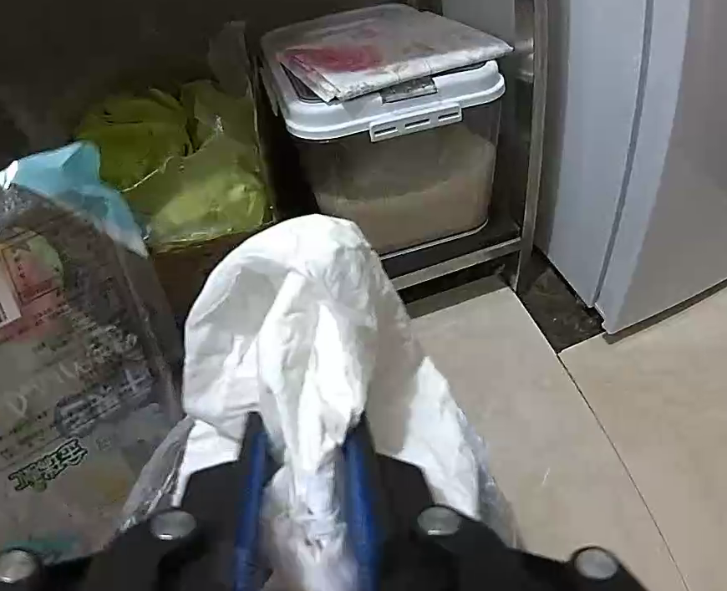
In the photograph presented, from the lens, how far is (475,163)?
0.623 meters

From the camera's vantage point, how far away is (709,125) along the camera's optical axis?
1.458 feet

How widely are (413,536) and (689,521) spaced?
61.8cm

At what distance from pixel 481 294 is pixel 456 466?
67.3 cm

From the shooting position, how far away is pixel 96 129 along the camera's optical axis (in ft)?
1.899

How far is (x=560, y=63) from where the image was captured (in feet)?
1.849

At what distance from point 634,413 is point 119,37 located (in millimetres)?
946

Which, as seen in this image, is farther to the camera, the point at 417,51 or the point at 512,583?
the point at 417,51

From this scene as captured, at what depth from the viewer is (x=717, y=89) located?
0.411 meters

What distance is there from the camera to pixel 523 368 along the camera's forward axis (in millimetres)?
680

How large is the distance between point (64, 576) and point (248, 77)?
60.3 centimetres

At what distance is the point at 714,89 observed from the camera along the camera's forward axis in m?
0.409

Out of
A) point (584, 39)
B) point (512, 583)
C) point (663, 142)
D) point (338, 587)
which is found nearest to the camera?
point (512, 583)

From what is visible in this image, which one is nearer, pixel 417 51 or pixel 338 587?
pixel 338 587

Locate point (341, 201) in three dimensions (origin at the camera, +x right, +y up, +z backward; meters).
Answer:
(-0.026, 0.115, -0.618)

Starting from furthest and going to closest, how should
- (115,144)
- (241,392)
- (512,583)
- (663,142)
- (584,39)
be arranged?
(115,144) → (584,39) → (663,142) → (241,392) → (512,583)

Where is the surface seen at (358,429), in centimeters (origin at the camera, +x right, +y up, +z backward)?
(-0.1, -2.8, -10.6)

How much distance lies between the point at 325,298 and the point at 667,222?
56.4 cm

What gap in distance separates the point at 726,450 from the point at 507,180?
0.480m

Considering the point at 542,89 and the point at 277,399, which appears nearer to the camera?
the point at 277,399

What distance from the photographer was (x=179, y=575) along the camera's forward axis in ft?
0.216

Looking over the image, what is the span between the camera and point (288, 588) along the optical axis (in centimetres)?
9.8

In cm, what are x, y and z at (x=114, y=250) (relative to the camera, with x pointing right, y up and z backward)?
(-8.3, 1.6, -15.8)
